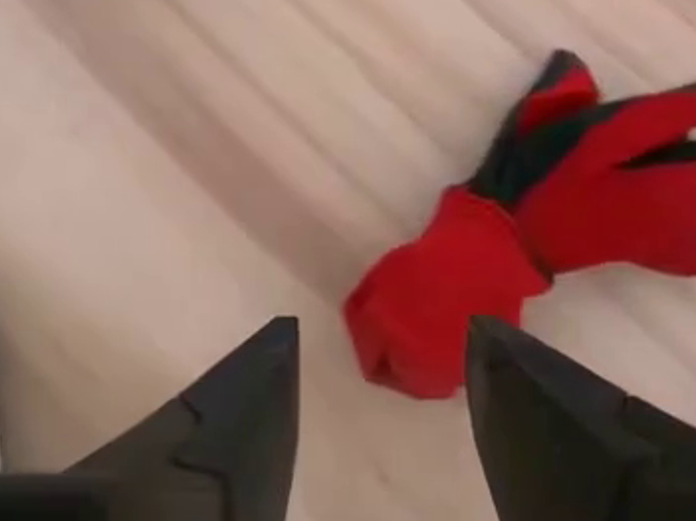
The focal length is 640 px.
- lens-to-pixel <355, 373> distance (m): 0.279
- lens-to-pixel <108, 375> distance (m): 0.283
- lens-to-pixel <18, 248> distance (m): 0.288
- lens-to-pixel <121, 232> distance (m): 0.287
